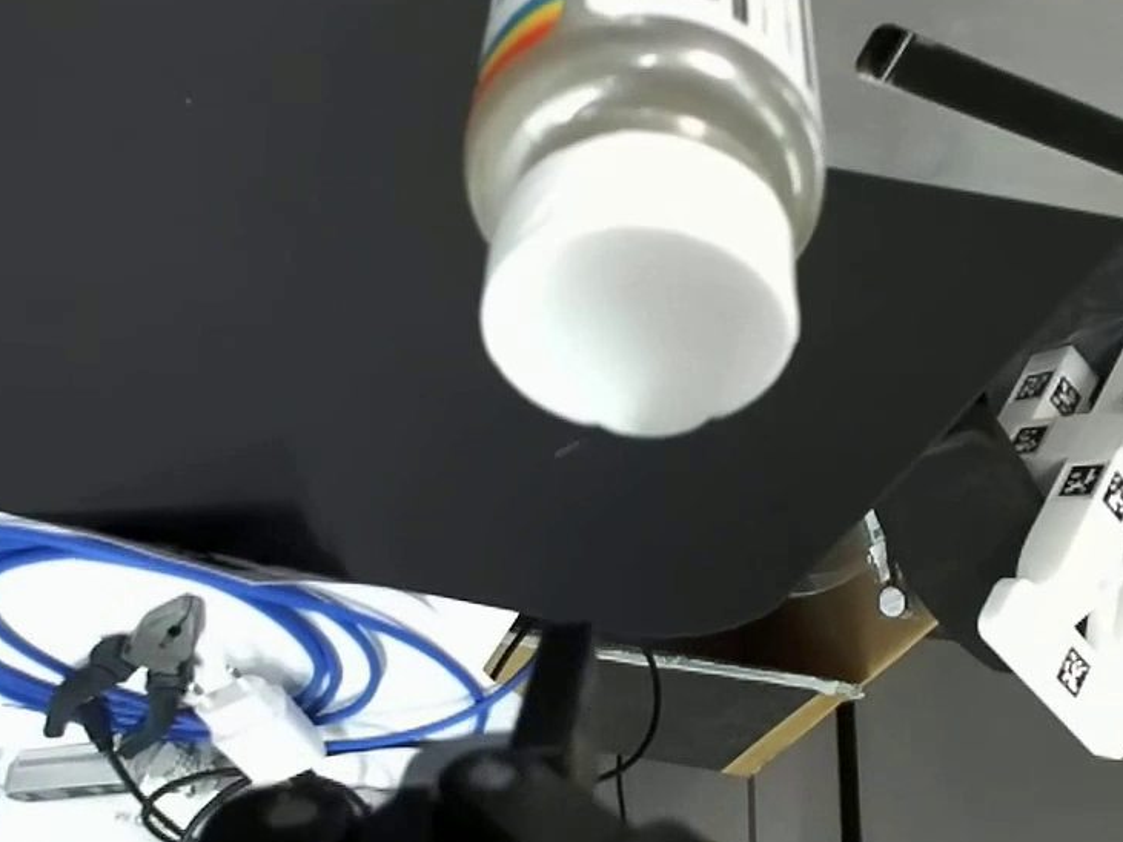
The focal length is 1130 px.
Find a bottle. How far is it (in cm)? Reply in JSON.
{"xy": [645, 146], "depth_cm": 13.5}
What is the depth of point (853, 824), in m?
1.57
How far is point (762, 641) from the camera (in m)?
1.08
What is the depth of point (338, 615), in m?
0.51
